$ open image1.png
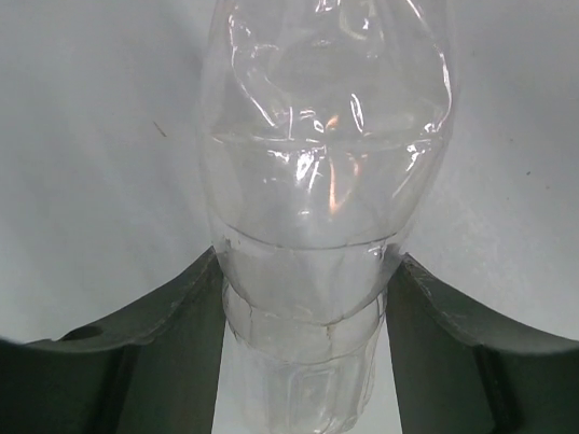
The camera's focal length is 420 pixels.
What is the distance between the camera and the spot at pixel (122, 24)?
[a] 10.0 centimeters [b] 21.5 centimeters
[b] 21.5 centimeters
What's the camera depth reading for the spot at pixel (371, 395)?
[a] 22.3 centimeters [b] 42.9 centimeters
[a] 22.3 centimeters
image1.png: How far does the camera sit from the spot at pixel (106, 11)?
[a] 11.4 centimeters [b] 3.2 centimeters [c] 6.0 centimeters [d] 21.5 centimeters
[d] 21.5 centimeters
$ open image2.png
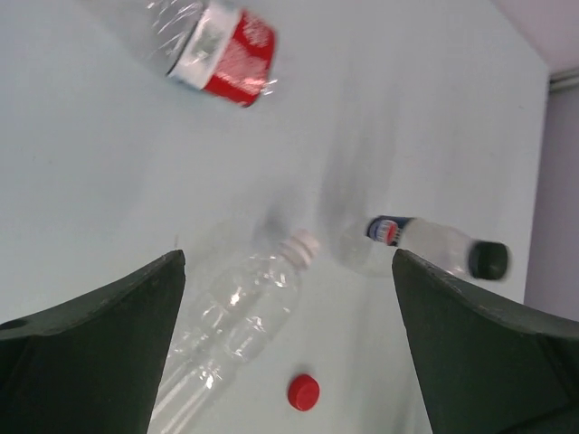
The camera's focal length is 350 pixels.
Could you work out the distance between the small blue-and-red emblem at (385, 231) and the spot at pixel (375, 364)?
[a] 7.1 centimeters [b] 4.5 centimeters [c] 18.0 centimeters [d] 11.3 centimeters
[c] 18.0 centimeters
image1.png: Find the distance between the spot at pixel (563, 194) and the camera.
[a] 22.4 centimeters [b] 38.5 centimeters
[a] 22.4 centimeters
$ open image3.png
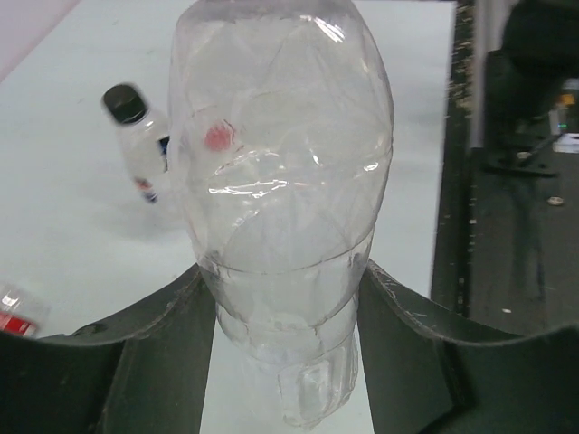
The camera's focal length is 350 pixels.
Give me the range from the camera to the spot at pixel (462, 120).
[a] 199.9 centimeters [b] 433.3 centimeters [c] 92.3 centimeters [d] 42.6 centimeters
[d] 42.6 centimeters
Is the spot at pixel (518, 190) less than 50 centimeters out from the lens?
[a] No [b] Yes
[b] Yes
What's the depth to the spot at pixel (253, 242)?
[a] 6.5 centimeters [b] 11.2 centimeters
[b] 11.2 centimeters
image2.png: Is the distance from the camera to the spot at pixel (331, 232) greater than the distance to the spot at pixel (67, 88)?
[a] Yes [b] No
[a] Yes
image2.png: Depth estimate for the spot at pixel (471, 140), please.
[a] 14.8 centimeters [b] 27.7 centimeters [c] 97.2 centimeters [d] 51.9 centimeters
[d] 51.9 centimeters
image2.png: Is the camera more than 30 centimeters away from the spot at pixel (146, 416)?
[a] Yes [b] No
[b] No
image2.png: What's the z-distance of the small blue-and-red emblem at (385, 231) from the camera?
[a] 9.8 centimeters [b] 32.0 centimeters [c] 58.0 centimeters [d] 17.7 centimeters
[b] 32.0 centimeters
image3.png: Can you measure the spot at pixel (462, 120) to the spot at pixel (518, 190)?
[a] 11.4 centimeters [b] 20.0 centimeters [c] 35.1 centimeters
[a] 11.4 centimeters
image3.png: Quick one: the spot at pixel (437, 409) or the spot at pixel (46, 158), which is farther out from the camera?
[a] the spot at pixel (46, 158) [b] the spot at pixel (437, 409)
[a] the spot at pixel (46, 158)
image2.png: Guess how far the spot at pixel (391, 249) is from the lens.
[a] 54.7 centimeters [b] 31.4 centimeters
[b] 31.4 centimeters
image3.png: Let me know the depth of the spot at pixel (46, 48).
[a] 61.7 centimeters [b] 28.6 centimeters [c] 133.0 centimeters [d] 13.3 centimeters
[a] 61.7 centimeters
